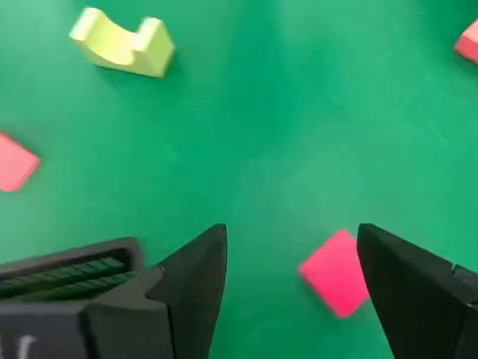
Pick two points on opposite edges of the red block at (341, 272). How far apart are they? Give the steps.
True span ≈ 2.9 cm
Edges: (319, 247), (366, 300)
Apparent span = √((366 − 319)² + (300 − 247)²) = 71 px
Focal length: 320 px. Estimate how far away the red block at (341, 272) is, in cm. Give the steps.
Distance = focal length × true span ÷ apparent span = 320 × 2.9 ÷ 71 = 13.1 cm
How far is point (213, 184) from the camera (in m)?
0.196
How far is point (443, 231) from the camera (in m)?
0.169
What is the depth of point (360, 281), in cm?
13.8
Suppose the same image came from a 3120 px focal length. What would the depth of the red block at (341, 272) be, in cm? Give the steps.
Distance = focal length × true span ÷ apparent span = 3120 × 2.9 ÷ 71 = 127.4 cm
